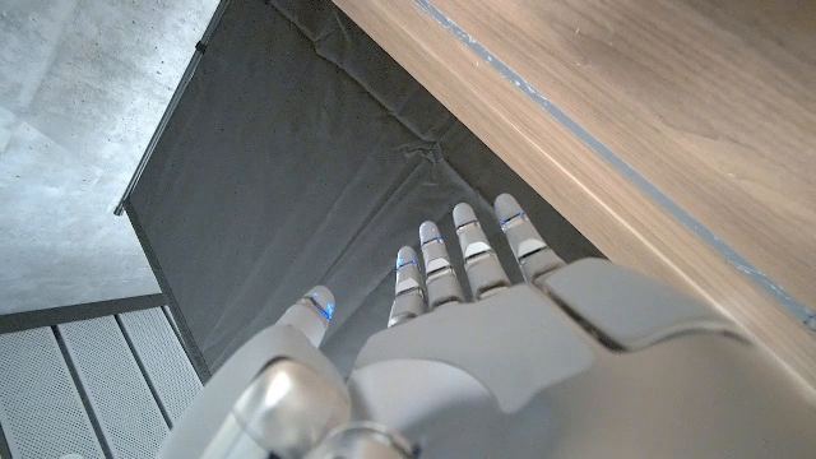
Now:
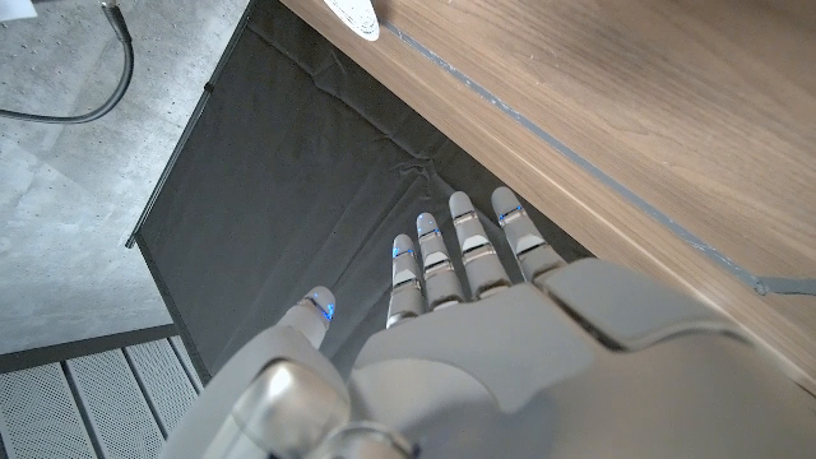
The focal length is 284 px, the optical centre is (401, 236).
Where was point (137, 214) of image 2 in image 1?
[125, 181]
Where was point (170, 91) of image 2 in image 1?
[158, 48]
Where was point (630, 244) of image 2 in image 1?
[654, 253]
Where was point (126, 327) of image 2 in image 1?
[119, 294]
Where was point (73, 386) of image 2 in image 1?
[66, 354]
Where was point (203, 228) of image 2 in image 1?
[194, 201]
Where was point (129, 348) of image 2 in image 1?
[122, 315]
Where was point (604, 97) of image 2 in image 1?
[668, 88]
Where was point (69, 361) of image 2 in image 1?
[61, 326]
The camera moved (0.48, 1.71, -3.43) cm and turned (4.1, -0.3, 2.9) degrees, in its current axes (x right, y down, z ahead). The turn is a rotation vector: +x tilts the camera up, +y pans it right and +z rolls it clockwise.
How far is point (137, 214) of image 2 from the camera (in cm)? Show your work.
In image 1: (125, 181)
Lens distortion: small
Corrected for the turn = (125, 181) rotated by (-4.1, 0.3, -2.9) degrees = (129, 216)
Shift in x = 129 - 137 = -8 px, too small to triangulate
Estimated depth ≈ 109.0 cm
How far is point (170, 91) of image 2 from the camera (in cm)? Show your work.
In image 1: (158, 48)
Lens distortion: small, but non-square pixels can throw off triangulation
Estimated depth ≈ 92.2 cm
